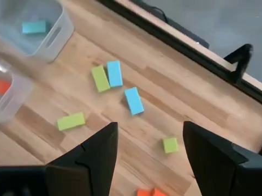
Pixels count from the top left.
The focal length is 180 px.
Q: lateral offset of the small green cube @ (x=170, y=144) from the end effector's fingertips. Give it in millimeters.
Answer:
From here, 64 millimeters to the right.
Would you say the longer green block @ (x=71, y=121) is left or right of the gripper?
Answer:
Left, judging by the image.
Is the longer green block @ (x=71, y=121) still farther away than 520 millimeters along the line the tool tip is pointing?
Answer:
no
